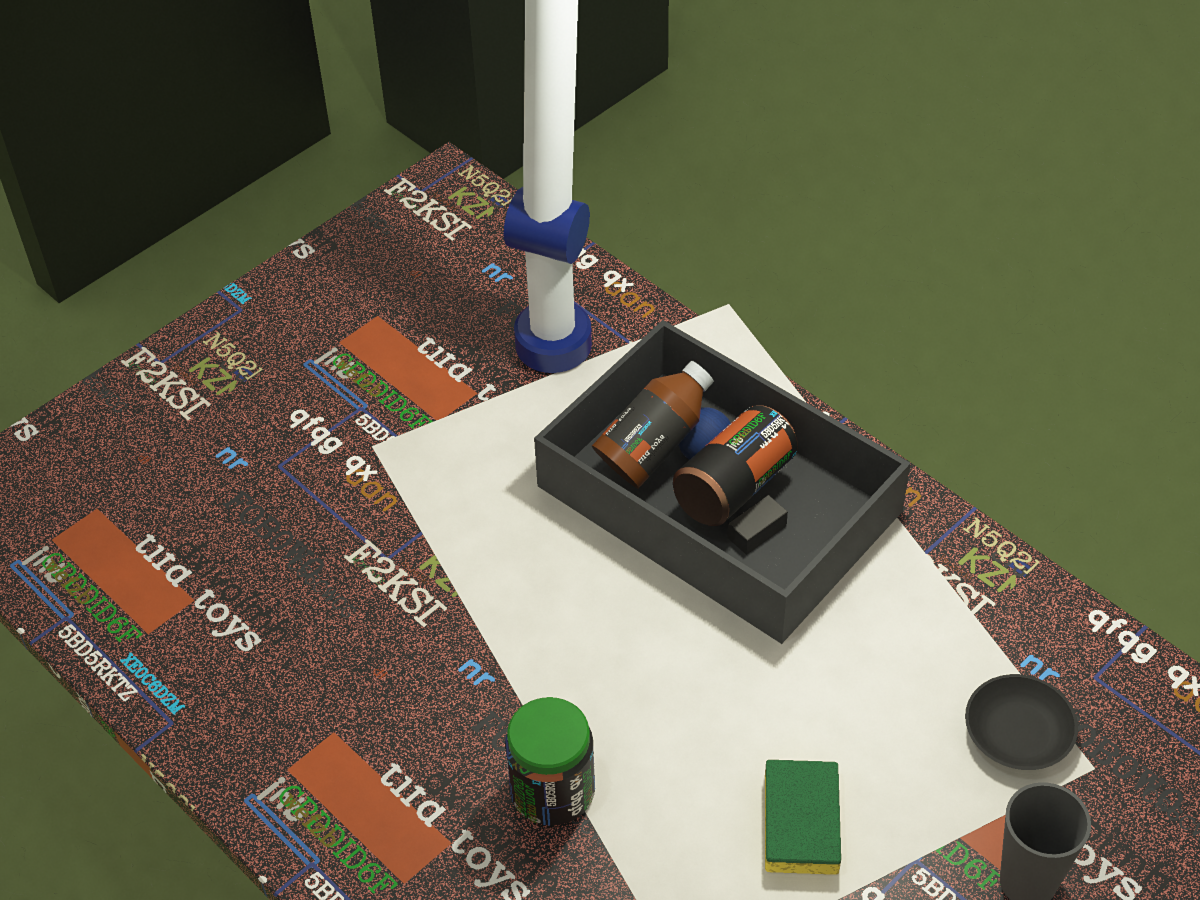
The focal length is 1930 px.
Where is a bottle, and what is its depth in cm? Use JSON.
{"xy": [654, 424], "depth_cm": 184.7}
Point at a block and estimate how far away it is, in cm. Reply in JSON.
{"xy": [757, 524], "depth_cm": 185.2}
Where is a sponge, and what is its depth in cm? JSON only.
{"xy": [802, 817], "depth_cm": 165.3}
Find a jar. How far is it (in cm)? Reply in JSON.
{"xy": [550, 761], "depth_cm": 160.7}
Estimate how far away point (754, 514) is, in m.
1.860
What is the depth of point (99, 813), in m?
2.638
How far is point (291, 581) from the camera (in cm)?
185.4
